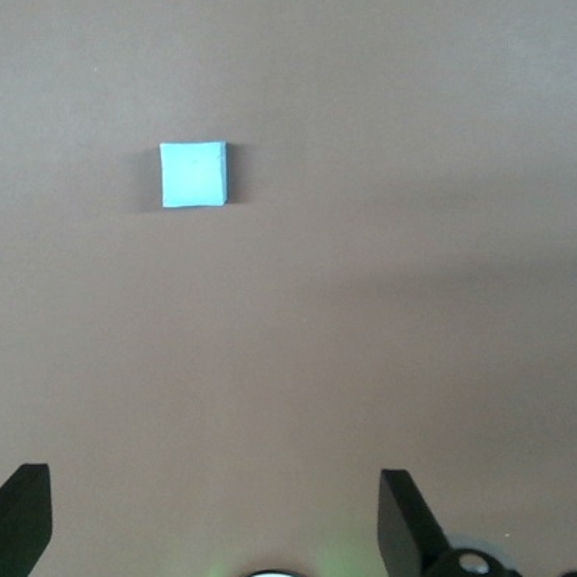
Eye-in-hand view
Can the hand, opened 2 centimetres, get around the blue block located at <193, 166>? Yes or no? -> no
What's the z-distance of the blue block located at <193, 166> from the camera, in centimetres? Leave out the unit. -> 53.7
